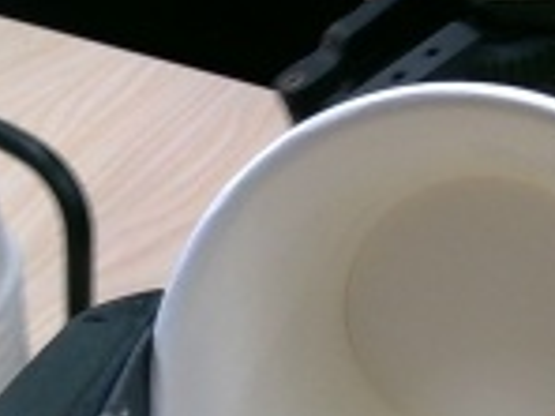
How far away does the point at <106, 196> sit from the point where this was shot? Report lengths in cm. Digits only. 42.9
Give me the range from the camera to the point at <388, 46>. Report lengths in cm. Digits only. 20.2
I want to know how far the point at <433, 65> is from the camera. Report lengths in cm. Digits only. 18.5
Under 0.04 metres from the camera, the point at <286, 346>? No.
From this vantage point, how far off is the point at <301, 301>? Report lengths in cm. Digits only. 10.0
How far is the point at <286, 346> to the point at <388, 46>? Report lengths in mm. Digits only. 121
